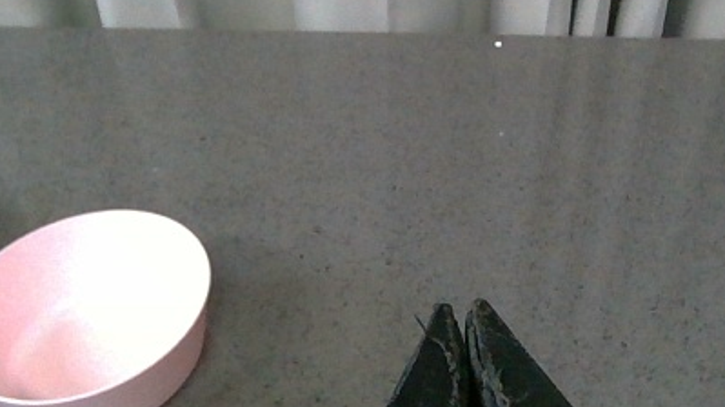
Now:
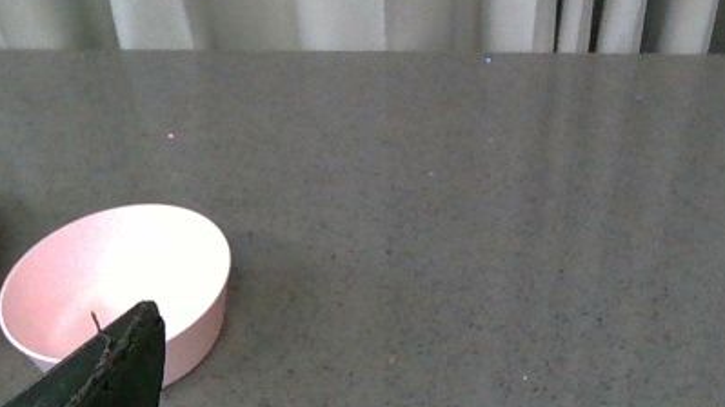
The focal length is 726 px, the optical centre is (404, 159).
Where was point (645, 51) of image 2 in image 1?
[669, 35]
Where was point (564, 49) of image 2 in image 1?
[580, 32]
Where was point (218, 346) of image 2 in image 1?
[198, 371]
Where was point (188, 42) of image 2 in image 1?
[174, 19]
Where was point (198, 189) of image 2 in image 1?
[181, 187]
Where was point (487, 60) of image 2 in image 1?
[497, 44]
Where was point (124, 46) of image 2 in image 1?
[105, 23]
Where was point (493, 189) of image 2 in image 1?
[504, 190]
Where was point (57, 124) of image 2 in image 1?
[30, 111]
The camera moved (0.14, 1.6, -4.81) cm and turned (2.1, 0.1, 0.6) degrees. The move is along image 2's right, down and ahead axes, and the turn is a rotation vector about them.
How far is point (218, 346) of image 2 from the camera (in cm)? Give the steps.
In image 1: (198, 371)
Lens distortion: small
Corrected for the turn = (198, 371) rotated by (-2.1, -0.1, -0.6) degrees = (197, 403)
Shift in y = 403 - 346 = 57 px
Pixels from centre = 403 - 159 = 244 px
Depth = (focal length * move down - pixels from centre * move ahead) / shift = (726 * 1.6 - 244 * (-4.81)) / 57 = (1161.6 - (-1173.64)) / 57 = 2335.24 / 57 = 41.0 cm
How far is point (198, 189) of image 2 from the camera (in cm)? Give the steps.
In image 1: (181, 187)
Lens distortion: small
Corrected for the turn = (181, 187) rotated by (-2.1, -0.1, -0.6) degrees = (180, 216)
Shift in y = 216 - 189 = 27 px
Pixels from centre = 216 - 159 = 57 px
Depth = (focal length * move down - pixels from centre * move ahead) / shift = (726 * 1.6 - 57 * (-4.81)) / 27 = (1161.6 - (-274.17)) / 27 = 1435.77 / 27 = 53.2 cm
